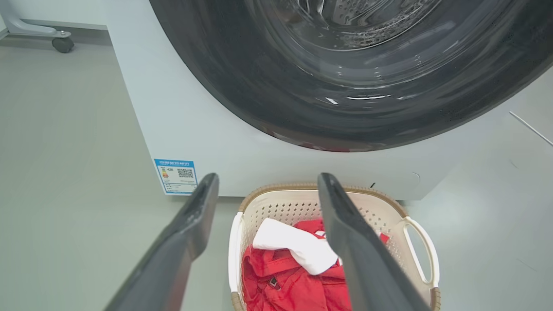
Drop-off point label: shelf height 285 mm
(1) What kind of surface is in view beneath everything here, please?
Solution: A smooth, pale grey-green floor.
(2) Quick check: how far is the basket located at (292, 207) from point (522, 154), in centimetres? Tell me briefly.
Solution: It's about 111.4 cm.
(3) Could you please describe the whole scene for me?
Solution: A white front-loading washing machine with a dark round door stands on a pale floor, and a light-coloured basket holding red and white fabric sits in front of it. Two dark gripper fingers reach in from the bottom of the view. A blue and white label is stuck near the machine's lower left corner, and a caster wheel can be seen at the upper left.
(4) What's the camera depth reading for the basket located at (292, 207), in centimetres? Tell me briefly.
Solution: Approximately 45.7 cm.
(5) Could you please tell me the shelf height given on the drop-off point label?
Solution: 285 mm
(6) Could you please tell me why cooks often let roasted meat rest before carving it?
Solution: Resting helps the meat hold on to its juices when it is cut.
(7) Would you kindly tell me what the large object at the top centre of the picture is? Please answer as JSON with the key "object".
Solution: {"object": "washing machine"}
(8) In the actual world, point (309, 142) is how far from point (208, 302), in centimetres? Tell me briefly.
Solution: Approximately 33.2 cm.
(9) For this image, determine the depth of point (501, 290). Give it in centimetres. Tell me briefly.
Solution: Maybe 56.4 cm.
